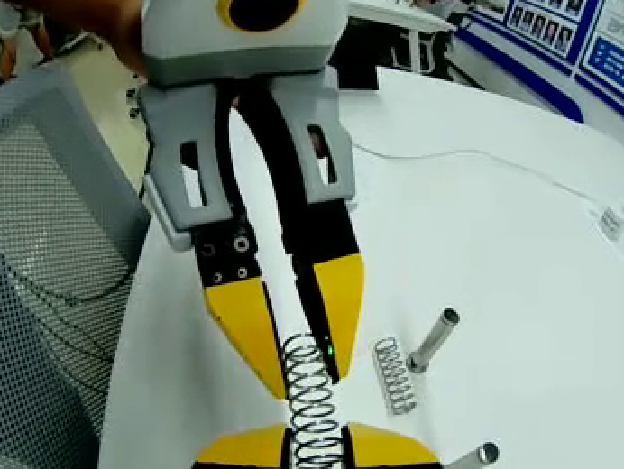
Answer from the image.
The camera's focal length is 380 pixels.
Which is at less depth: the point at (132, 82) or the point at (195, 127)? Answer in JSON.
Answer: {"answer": "point at (195, 127)"}
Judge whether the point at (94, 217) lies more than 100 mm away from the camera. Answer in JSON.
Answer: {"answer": true}
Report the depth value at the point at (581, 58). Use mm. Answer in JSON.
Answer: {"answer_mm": 2098}
